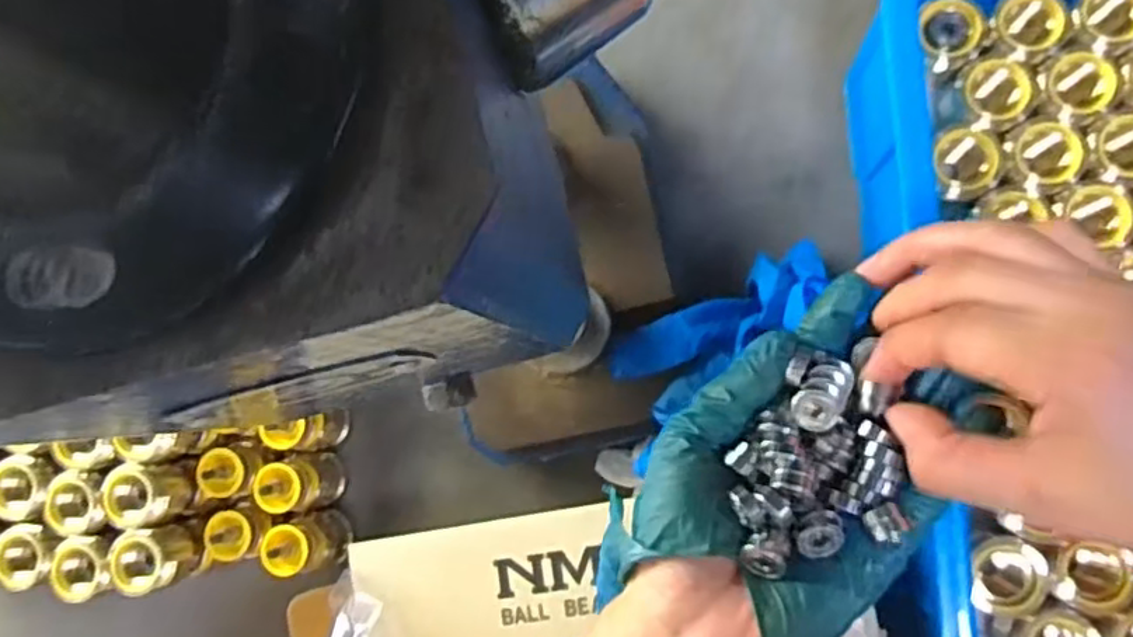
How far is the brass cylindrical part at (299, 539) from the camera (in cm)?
43.2
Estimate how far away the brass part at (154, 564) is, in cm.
40.8
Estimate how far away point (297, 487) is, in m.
0.424
